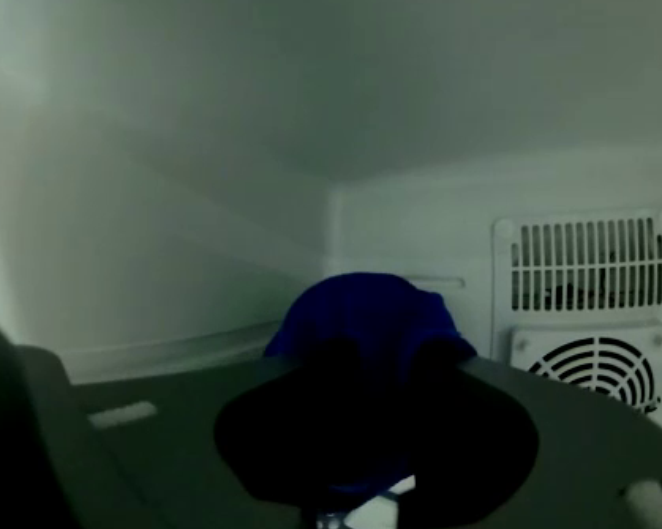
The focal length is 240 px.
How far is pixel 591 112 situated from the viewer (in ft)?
0.158

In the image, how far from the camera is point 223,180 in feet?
0.403

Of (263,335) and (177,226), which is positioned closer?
(177,226)

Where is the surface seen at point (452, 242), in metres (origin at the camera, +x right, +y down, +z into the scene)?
(0.069, -0.011, 0.125)

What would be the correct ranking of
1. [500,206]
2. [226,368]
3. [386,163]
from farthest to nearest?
[386,163]
[500,206]
[226,368]

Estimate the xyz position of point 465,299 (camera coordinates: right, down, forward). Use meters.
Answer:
(0.075, 0.022, 0.122)

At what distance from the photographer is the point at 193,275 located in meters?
0.117

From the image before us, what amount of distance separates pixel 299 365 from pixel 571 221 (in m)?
0.142

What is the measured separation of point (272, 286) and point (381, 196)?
91 millimetres

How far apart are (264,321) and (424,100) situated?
0.145m

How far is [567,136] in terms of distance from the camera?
0.067m

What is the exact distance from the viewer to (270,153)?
0.403 ft

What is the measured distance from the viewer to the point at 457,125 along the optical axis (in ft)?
0.269

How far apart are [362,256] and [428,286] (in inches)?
1.95

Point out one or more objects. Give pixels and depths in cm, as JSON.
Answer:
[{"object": "vent grille", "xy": [585, 261], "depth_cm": 7.9}, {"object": "cloth", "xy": [361, 315], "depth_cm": 10.6}]

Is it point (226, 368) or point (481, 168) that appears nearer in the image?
point (226, 368)

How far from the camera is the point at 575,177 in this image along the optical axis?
0.252 feet

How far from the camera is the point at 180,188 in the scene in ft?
0.353
